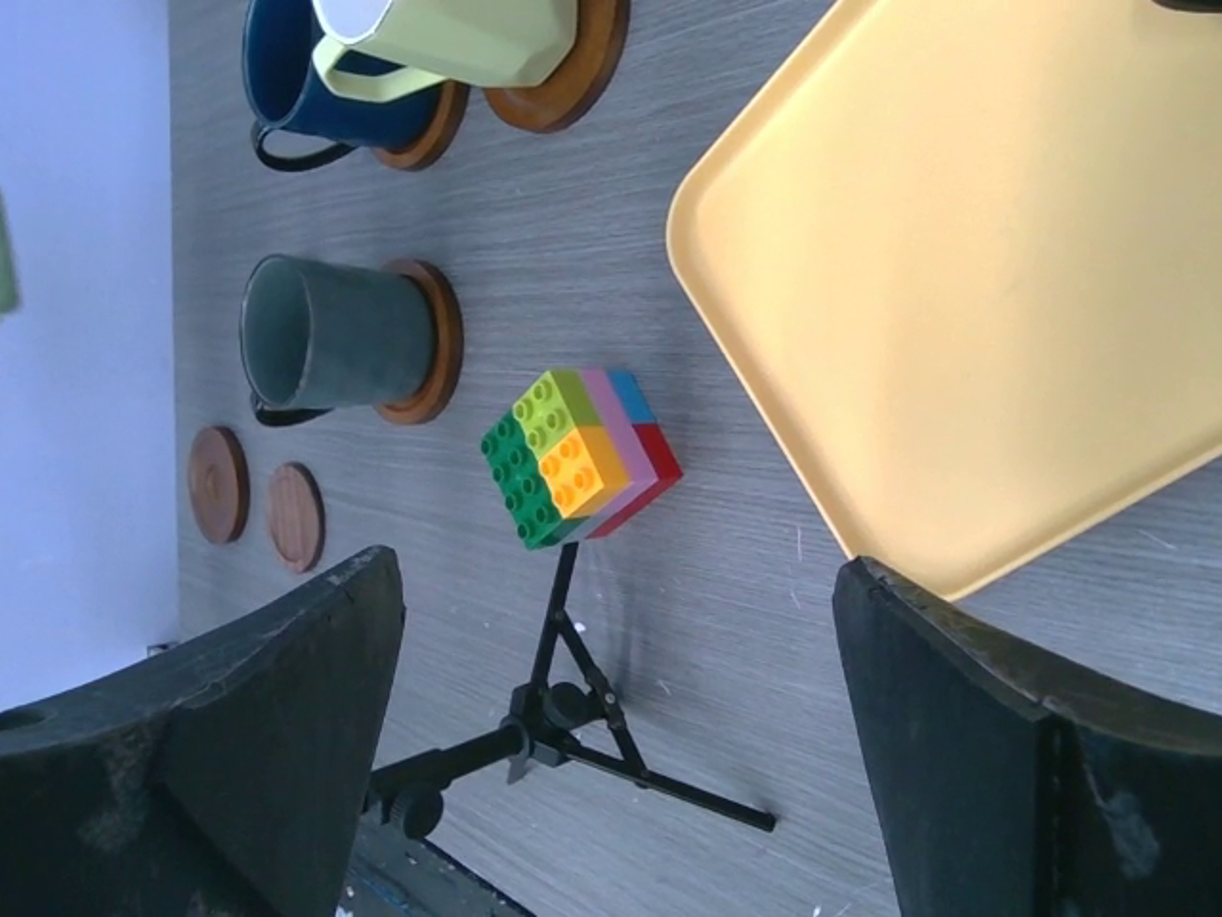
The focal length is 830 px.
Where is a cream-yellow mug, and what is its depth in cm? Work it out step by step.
Pixel: (484, 42)
Endpoints: (314, 51), (568, 51)
Size in the image = 568 − 314 = 254 px
Real size ≈ 12.5 cm
Distance from the camera = focal length × real size / size in the image = 830 × 12.5 / 254 = 40.8 cm
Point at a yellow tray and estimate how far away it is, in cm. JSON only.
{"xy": [1062, 224], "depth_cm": 29.0}
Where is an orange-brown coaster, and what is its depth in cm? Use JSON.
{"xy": [545, 106], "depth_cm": 44.3}
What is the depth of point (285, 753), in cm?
9.8
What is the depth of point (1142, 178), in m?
0.27
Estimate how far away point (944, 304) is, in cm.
31.9
